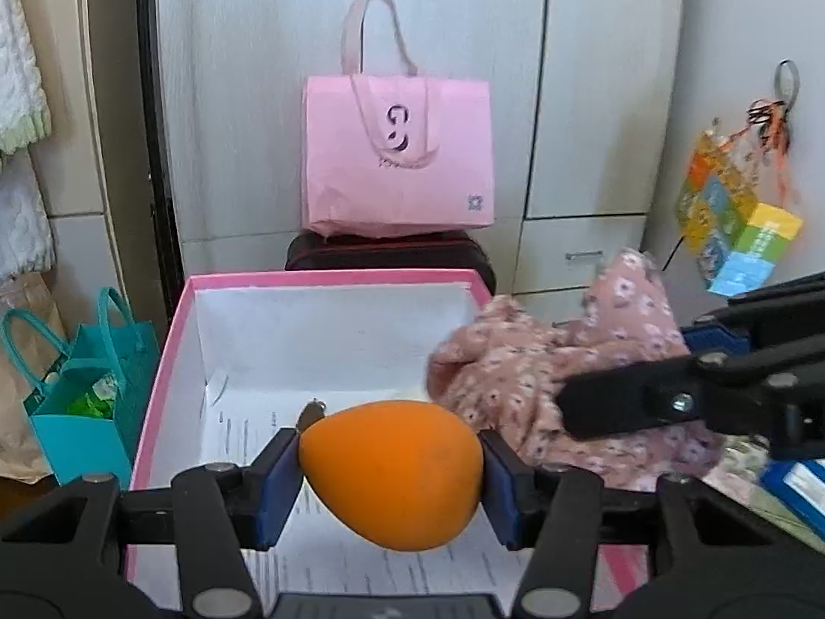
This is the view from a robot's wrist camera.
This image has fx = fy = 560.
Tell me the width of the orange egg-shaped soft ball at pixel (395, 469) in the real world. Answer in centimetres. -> about 4.3cm
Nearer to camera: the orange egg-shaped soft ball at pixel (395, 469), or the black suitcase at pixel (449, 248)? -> the orange egg-shaped soft ball
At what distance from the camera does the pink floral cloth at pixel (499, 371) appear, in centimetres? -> about 16.6cm
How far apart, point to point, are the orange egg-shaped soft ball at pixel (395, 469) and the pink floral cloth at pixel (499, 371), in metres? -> about 0.057m
